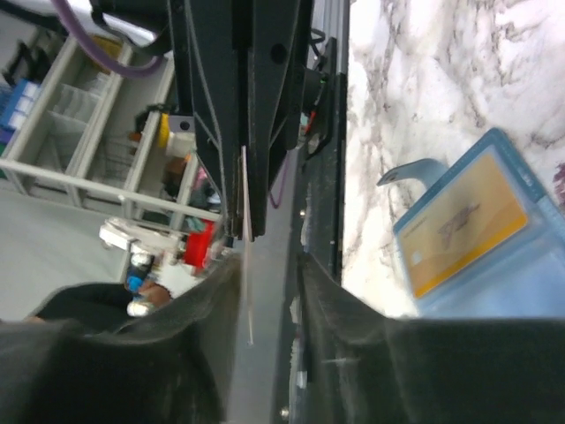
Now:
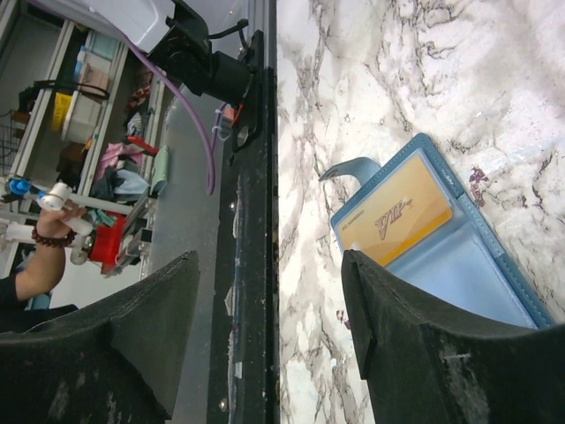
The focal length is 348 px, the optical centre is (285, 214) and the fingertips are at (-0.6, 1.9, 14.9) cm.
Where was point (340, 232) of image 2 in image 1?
[402, 241]
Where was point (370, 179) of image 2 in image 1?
[436, 183]
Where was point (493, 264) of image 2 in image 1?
out of view
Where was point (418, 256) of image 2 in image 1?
[486, 269]
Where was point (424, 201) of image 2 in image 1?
[494, 206]
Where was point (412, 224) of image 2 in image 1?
[480, 232]
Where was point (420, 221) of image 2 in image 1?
[489, 228]
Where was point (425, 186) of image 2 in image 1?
[496, 189]
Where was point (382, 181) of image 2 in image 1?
[448, 184]
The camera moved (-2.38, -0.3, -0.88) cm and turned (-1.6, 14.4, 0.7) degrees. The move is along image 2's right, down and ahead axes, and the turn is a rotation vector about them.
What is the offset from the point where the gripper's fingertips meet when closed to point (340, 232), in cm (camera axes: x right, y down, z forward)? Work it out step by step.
In image 1: (402, 241)
Lens distortion: small
Without the rotation = (402, 241) rotated by (1.6, -14.4, -0.7) degrees = (311, 229)
Disparity in x = 311 − 340 = -29 px
Pixels from centre = 311 − 285 = 26 px
Depth = (focal length × move right − pixels from centre × move ahead) ÷ disparity = (348 × (-2.38) − 26 × (-0.88)) ÷ (-29) = (-828.24 − (-22.88)) ÷ (-29) = -805.36 ÷ (-29) = 27.8 cm
Right of the camera = (x − centre x) × depth ÷ focal length = (340 − 285) × 27.8 ÷ 348 = 4.4 cm
Down from the camera = (y − centre y) × depth ÷ focal length = (232 − 214) × 27.8 ÷ 348 = 1.4 cm
Offset = (right, down, depth) − fingertips = (4.4, 1.4, 27.8) − (-0.6, 1.9, 14.9) = (5.0, -0.5, 12.9) cm
If I closed now, would that point be between the fingertips? no
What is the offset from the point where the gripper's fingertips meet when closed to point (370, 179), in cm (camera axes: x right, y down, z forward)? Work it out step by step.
In image 1: (436, 183)
Lens distortion: small
Without the rotation = (436, 183) rotated by (1.6, -14.4, -0.7) degrees = (340, 174)
Disparity in x = 340 − 370 = -30 px
Pixels from centre = 340 − 285 = 55 px
Depth = (focal length × move right − pixels from centre × move ahead) ÷ disparity = (348 × (-2.38) − 55 × (-0.88)) ÷ (-30) = (-828.24 − (-48.4)) ÷ (-30) = -779.84 ÷ (-30) = 26.0 cm
Right of the camera = (x − centre x) × depth ÷ focal length = (370 − 285) × 26.0 ÷ 348 = 6.4 cm
Down from the camera = (y − centre y) × depth ÷ focal length = (179 − 214) × 26.0 ÷ 348 = -2.6 cm
Offset = (right, down, depth) − fingertips = (6.4, -2.6, 26.0) − (-0.6, 1.9, 14.9) = (7.0, -4.5, 11.1) cm
If I closed now, would that point be between the fingertips? no
